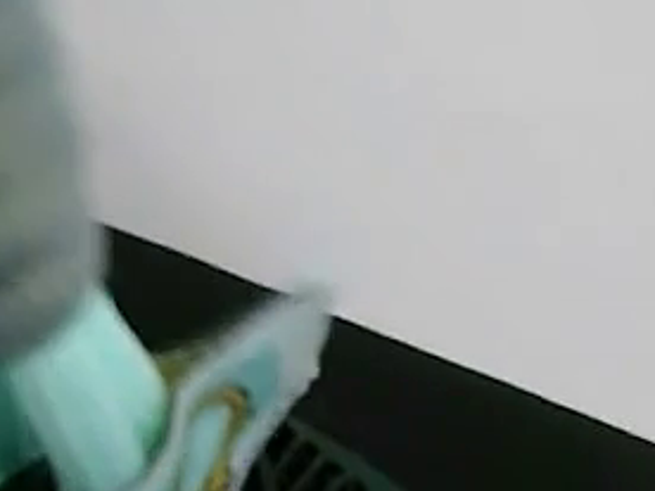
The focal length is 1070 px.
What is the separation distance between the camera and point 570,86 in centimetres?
27.2

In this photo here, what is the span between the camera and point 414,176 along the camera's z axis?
0.972ft

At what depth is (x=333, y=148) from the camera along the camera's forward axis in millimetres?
300

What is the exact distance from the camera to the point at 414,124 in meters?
0.29

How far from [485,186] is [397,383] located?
66 mm

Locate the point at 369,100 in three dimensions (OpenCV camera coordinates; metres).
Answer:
(0.011, -0.039, 0.291)

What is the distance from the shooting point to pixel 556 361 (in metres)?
0.31

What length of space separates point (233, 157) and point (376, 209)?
0.04m

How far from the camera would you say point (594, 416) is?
1.024ft

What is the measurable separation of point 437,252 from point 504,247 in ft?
0.06

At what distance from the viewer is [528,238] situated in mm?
294

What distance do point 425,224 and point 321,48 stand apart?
0.186 ft

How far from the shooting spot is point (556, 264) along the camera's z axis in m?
0.29

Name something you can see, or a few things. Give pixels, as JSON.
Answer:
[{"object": "teal zip pull cord", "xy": [100, 392]}, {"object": "small tag", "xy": [210, 444]}]

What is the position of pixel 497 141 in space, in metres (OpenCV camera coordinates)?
(0.044, -0.027, 0.285)
